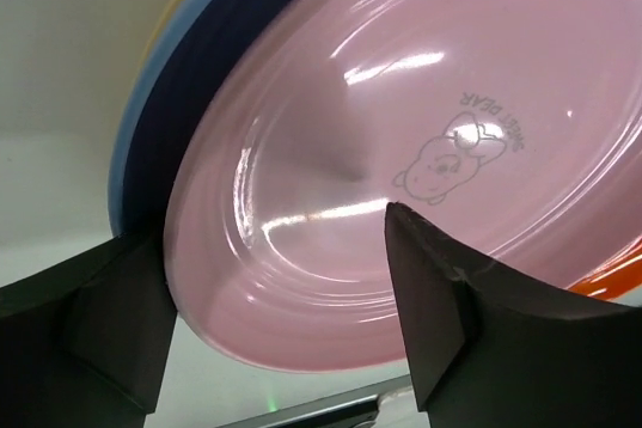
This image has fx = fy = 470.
Work out how far the gripper fingertips are from the pink plate located at (x=444, y=107). Use cm. -> 6.3
